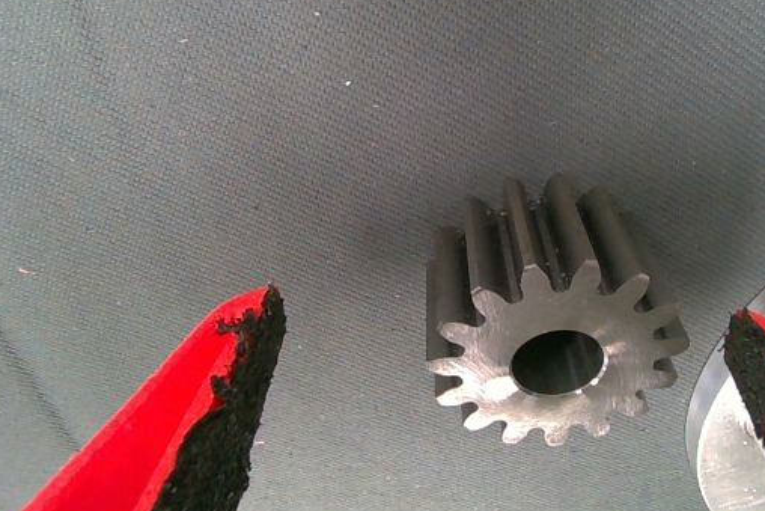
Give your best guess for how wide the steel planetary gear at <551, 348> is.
3.6 cm.
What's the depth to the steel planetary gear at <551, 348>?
10.0 cm.
